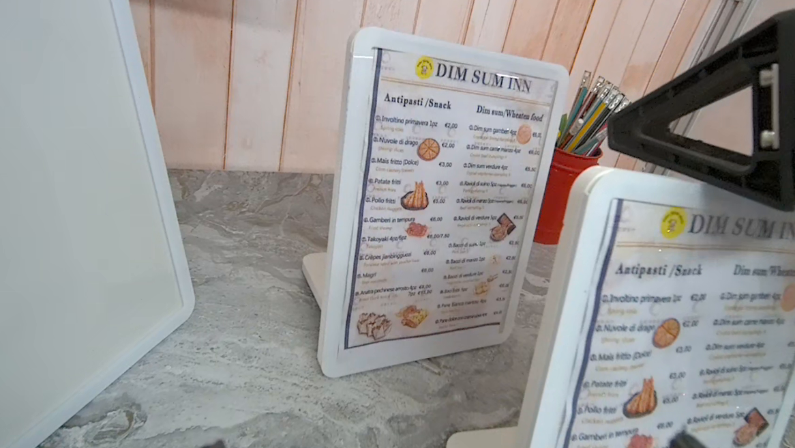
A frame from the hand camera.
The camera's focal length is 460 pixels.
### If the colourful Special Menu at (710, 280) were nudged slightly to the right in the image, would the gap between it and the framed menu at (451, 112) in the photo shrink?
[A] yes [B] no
B

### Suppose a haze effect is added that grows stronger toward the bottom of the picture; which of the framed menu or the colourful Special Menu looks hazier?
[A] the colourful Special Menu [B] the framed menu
A

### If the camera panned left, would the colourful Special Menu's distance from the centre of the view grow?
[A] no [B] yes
B

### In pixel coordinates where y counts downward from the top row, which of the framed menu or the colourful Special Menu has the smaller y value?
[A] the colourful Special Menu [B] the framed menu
B

